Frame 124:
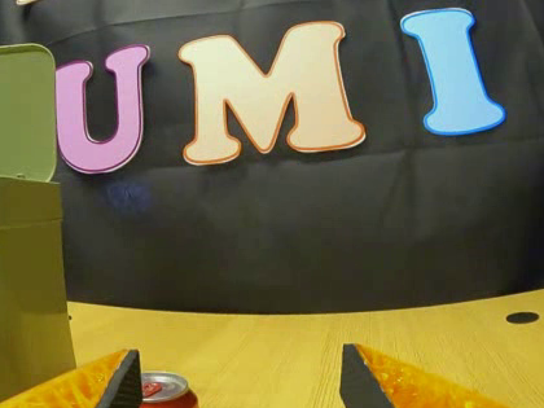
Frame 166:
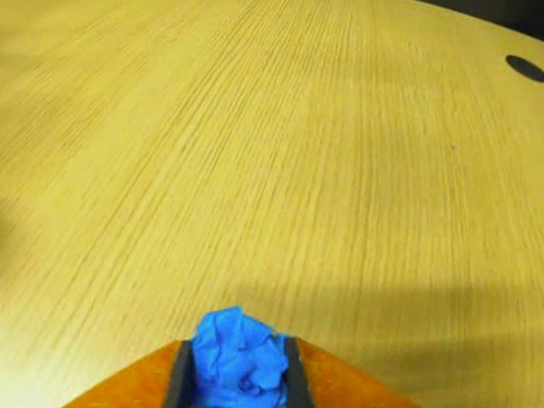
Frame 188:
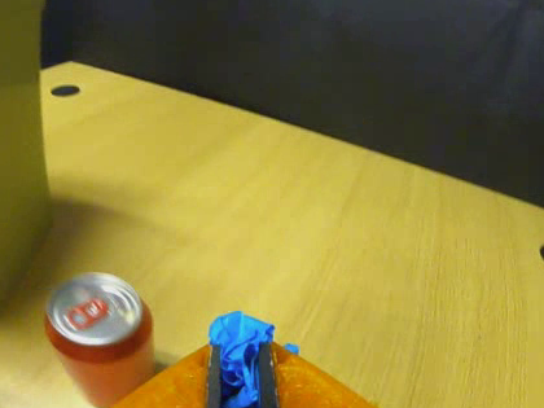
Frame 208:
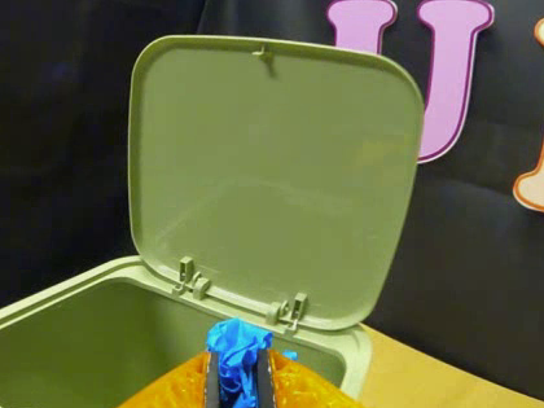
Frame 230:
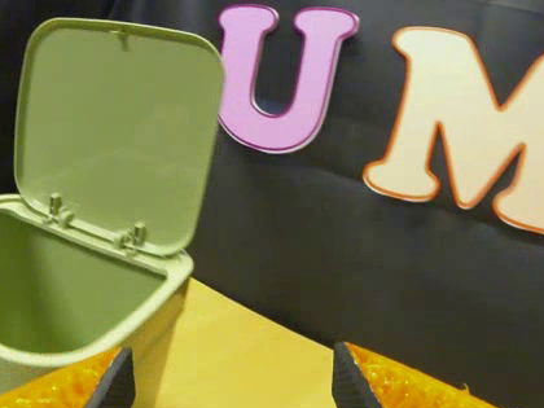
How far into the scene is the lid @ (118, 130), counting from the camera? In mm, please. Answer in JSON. {"result_mm": 310}
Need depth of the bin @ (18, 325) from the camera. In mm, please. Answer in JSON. {"result_mm": 373}
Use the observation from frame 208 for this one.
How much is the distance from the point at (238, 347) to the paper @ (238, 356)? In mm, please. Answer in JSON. {"result_mm": 6}
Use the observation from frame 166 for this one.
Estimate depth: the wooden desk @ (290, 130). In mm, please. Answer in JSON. {"result_mm": 264}
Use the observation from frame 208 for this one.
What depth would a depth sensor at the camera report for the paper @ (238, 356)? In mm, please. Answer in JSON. {"result_mm": 137}
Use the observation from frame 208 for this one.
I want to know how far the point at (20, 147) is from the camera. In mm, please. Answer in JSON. {"result_mm": 656}
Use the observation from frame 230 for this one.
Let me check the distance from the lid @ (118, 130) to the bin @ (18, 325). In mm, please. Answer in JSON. {"result_mm": 281}
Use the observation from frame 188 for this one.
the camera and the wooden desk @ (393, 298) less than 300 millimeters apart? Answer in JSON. {"result": false}
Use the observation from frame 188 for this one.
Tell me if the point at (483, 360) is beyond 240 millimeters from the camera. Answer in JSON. {"result": true}
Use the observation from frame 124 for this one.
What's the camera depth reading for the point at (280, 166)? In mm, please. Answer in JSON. {"result_mm": 796}
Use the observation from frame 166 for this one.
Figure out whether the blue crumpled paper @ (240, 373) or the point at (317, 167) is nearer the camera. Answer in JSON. {"result": "blue crumpled paper @ (240, 373)"}
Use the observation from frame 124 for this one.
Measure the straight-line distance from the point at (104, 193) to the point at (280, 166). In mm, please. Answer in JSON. {"result_mm": 407}
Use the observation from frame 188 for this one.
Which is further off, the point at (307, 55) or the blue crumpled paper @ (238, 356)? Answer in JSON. {"result": "point at (307, 55)"}
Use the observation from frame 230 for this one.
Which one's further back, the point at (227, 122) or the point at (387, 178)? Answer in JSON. {"result": "point at (227, 122)"}
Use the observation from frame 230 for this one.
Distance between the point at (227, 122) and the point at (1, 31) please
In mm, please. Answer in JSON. {"result_mm": 524}
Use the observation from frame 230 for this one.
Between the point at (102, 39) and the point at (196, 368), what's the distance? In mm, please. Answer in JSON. {"result_mm": 548}
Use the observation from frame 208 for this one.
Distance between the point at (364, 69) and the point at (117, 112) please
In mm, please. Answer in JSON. {"result_mm": 684}
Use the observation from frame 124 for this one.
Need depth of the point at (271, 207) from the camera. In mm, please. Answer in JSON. {"result_mm": 804}
